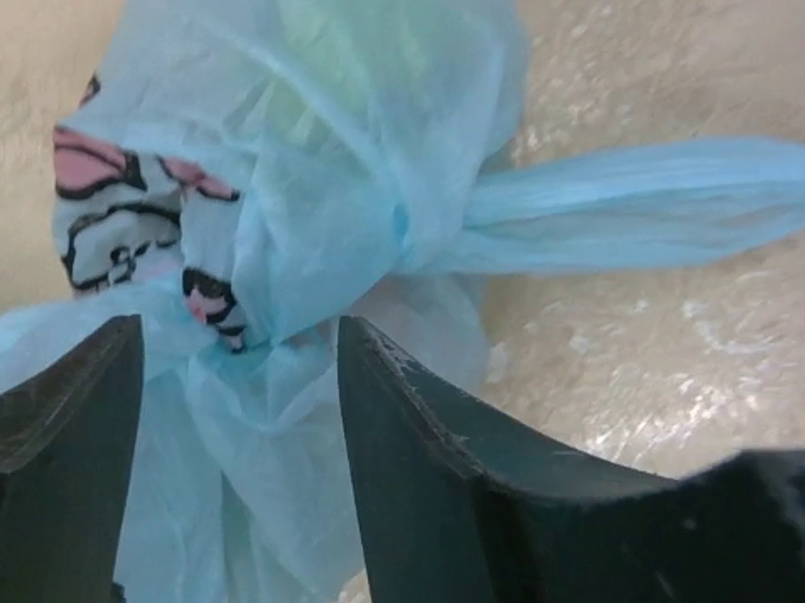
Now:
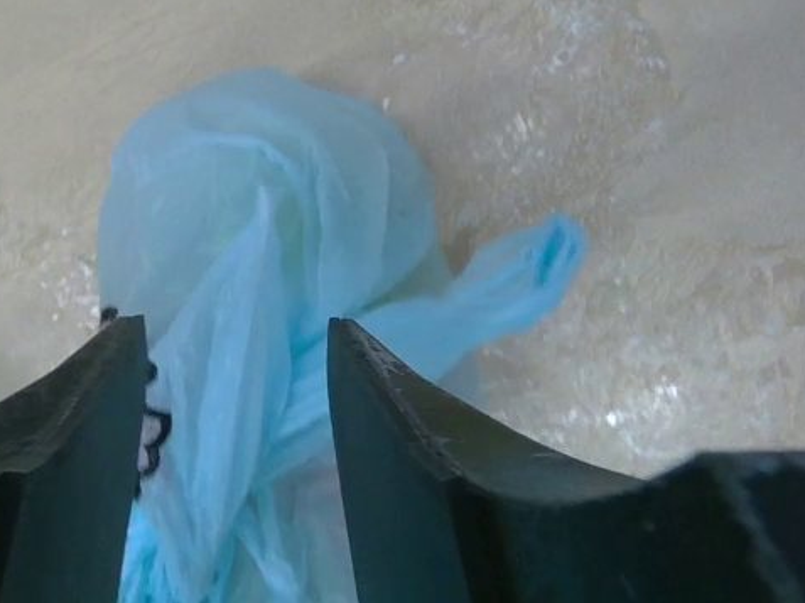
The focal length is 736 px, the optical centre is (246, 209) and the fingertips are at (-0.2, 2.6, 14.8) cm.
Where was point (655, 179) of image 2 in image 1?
[741, 35]
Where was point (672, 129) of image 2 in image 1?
out of view
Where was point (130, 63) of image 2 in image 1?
out of view
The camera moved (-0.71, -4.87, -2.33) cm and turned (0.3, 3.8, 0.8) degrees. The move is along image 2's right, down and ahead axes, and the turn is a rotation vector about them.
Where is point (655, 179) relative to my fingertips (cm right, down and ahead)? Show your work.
Same point in image 1: (741, 35)
Lens distortion: small
Without the rotation = (741, 35) rotated by (-0.3, -3.8, -0.8) degrees = (670, 40)
Parallax in y = 40 - 179 = -139 px
Pixels from centre = 40 - 209 = -169 px
Depth = (focal length * move down - pixels from centre * move ahead) / parallax = (736 * (-4.87) - (-169) * (-2.33)) / (-139) = (-3584.32 - 393.77) / (-139) = -3978.09 / (-139) = 28.6 cm
Right of the camera ~ 16.1 cm
Down from the camera ~ -1.2 cm
From the fingertips = (right, down, depth) - fingertips = (16.1, -1.2, 28.6) - (-0.2, 2.6, 14.8) = (16.3, -3.8, 13.8) cm
Between the fingers? no
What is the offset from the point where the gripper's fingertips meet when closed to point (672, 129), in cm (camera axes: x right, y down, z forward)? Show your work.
Same point in image 1: out of view, so can't triangulate
Depth by eye ~ 27.9 cm
Right of the camera ~ 16.3 cm
Down from the camera ~ -3.1 cm
From the fingertips = (right, down, depth) - fingertips = (16.3, -3.1, 27.9) - (-0.2, 2.6, 14.8) = (16.5, -5.7, 13.1) cm
Between the fingers? no
